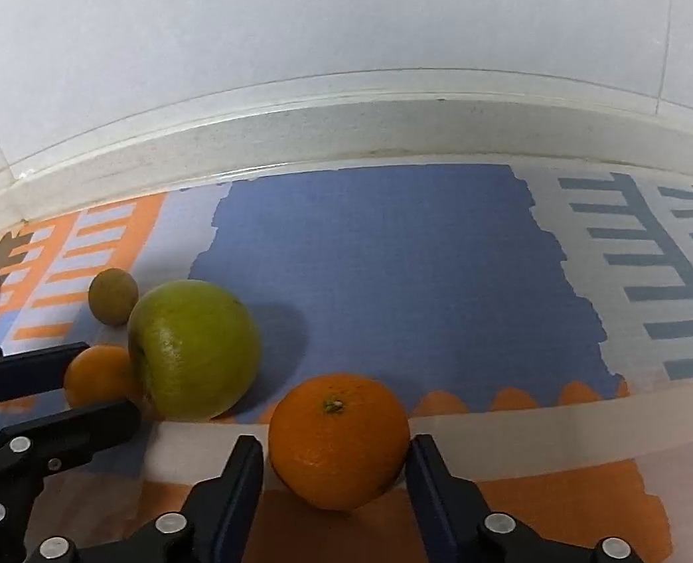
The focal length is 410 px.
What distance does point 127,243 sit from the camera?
23.7 cm

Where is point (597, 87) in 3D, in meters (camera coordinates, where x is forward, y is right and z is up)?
(0.249, 0.194, 0.158)

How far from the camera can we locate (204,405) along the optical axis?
12.0cm

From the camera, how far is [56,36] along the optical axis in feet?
0.705

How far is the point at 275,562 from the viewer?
0.099 m

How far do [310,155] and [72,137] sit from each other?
0.210 meters

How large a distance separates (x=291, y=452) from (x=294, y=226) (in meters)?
0.147

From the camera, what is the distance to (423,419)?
132 millimetres

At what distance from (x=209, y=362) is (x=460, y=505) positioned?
0.082 metres

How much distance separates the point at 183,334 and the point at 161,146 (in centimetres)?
22.1

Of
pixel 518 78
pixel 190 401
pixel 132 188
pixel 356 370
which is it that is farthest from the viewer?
pixel 132 188

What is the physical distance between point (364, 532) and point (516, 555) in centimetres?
5.8

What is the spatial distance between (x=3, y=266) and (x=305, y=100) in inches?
10.87

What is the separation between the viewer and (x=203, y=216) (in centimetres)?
24.6

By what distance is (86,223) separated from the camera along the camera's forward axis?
268 mm

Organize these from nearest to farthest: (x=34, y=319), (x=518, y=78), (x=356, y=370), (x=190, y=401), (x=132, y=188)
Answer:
(x=190, y=401)
(x=356, y=370)
(x=34, y=319)
(x=518, y=78)
(x=132, y=188)

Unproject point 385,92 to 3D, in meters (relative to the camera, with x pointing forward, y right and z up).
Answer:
(0.263, 0.027, 0.132)

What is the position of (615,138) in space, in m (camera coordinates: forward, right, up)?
(0.259, 0.210, 0.120)

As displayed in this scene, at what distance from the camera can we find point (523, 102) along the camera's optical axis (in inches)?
9.97

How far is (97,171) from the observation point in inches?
11.25

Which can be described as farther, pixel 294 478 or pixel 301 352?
pixel 301 352

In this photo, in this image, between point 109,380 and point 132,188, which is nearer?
point 109,380

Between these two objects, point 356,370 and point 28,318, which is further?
point 28,318
